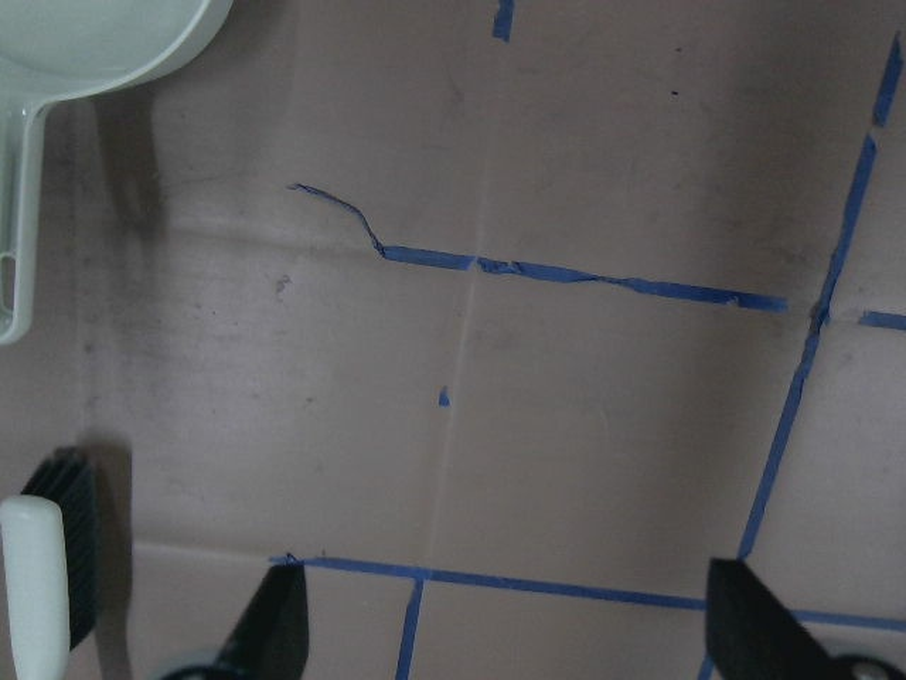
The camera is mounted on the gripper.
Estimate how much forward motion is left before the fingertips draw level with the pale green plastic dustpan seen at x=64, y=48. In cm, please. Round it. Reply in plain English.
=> Moving straight along its axis, the tool tip reaches the level of the pale green plastic dustpan seen at x=64, y=48 after 25cm.
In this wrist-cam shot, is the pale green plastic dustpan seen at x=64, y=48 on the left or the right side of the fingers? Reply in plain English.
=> The lateral correction needed for the pale green plastic dustpan seen at x=64, y=48 is to the left.
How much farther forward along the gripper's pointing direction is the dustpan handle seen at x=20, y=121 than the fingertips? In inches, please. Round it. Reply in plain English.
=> Counting only the direction the gripper points, the dustpan handle seen at x=20, y=121 is ahead of the jaw tips by 7in.
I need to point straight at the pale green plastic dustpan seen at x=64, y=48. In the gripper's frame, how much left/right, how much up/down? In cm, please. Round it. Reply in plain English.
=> To line the gripper up with the pale green plastic dustpan seen at x=64, y=48 in its own frame, it should move 24cm to the left and 20cm up.
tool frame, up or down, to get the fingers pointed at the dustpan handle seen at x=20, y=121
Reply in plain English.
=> To aim directly at the dustpan handle seen at x=20, y=121, the end effector must shift, in its own frame, up.
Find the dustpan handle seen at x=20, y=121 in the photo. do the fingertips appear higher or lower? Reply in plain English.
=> In the photo, the fingertips appear lower than the dustpan handle seen at x=20, y=121.
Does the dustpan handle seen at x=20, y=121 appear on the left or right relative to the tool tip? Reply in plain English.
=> With the gripper as reference, the dustpan handle seen at x=20, y=121 sits to the left.
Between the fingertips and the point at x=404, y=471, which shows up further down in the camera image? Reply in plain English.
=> In the camera image, the fingertips appear further down.
